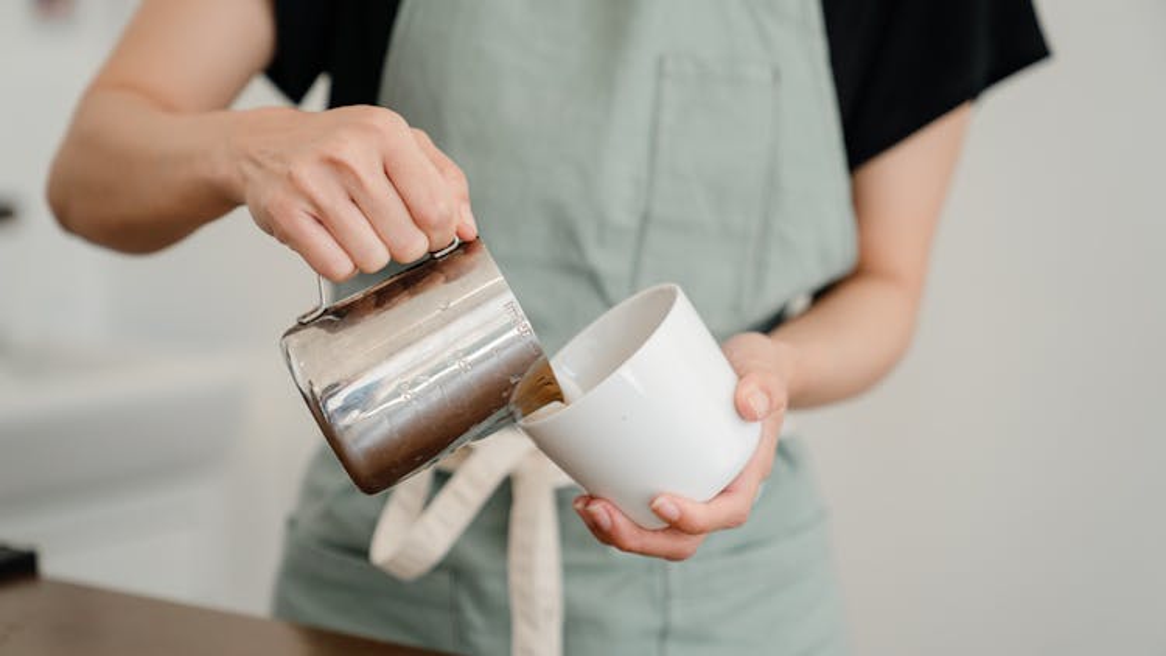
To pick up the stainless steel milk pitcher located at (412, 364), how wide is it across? 10.0 cm
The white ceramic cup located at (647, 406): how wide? 9.6 cm
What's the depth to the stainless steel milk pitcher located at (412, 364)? 90.8 cm
